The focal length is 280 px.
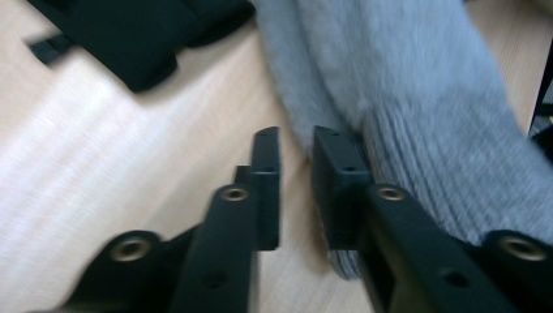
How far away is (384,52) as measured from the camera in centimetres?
13.0

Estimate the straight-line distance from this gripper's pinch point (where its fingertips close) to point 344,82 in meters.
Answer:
0.048

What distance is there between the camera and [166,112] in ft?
0.463

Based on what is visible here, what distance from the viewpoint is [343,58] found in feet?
0.431

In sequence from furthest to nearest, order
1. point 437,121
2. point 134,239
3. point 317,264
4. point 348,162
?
point 317,264, point 437,121, point 348,162, point 134,239

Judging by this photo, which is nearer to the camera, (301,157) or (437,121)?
(437,121)

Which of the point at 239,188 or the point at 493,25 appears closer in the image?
the point at 239,188

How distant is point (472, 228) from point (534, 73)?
0.214 metres

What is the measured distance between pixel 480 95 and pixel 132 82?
15.6 cm

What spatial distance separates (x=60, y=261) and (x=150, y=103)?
0.078m

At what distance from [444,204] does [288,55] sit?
10.5 cm

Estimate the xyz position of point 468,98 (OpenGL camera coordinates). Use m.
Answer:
(0.082, 0.025, -0.120)

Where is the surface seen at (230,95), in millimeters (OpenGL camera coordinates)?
(-25, 33, -153)

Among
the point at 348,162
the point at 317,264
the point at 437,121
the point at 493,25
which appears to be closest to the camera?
the point at 348,162

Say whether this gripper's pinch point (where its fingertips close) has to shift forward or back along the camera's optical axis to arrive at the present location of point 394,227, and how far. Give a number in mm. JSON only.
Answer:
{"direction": "back", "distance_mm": 50}

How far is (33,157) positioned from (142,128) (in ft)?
0.148

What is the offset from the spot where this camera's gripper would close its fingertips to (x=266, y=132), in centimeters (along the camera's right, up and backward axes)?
(-1.4, 1.2, -0.4)

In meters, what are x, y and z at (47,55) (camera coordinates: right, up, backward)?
(-0.107, 0.047, -0.131)

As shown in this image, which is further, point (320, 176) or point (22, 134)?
point (22, 134)

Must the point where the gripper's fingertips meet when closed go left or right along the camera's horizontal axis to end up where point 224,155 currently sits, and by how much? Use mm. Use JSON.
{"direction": "left", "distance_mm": 36}

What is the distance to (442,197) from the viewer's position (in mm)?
102

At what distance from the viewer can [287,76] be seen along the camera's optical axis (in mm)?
153

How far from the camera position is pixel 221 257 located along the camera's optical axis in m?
0.056

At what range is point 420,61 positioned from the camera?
13.1 centimetres

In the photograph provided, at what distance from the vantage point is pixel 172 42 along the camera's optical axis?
133 millimetres

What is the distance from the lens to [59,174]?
122 mm

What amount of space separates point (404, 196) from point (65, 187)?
13.3 centimetres
